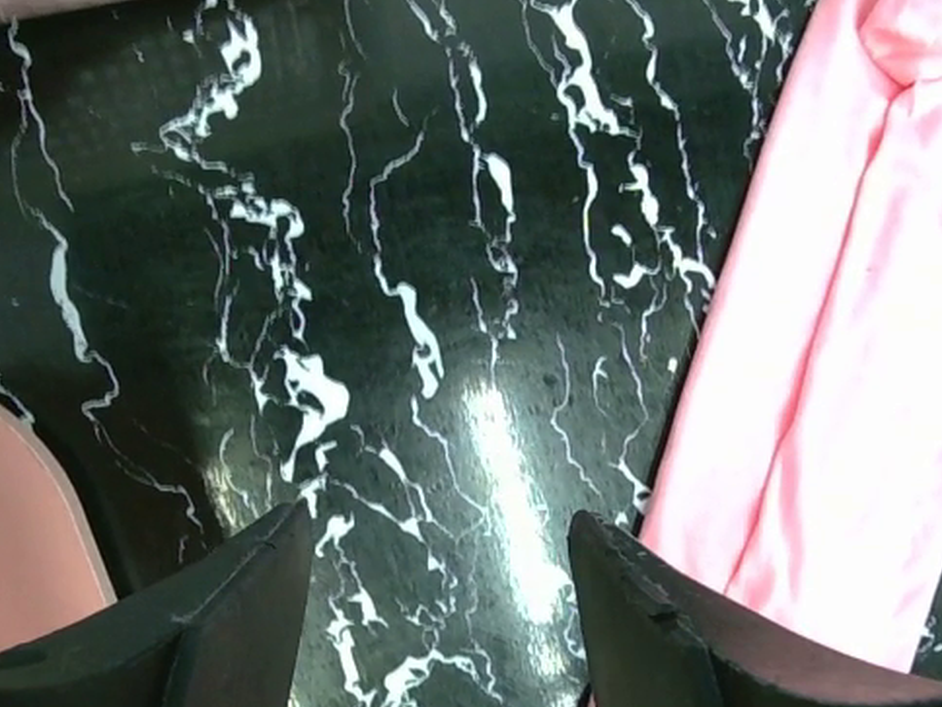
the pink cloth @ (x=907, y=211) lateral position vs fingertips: right: 23.4 cm
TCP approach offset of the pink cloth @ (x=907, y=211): 25.4 cm
